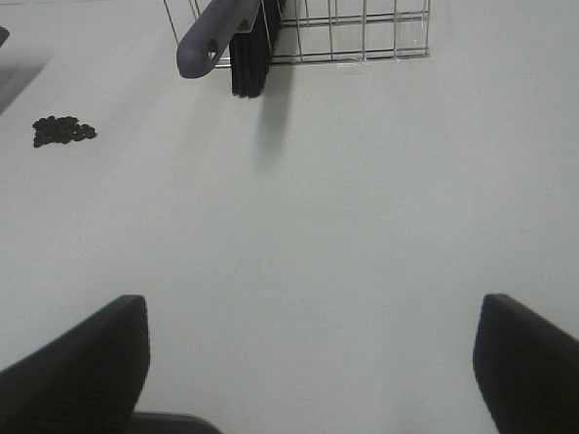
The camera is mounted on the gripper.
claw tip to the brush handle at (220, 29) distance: 354mm
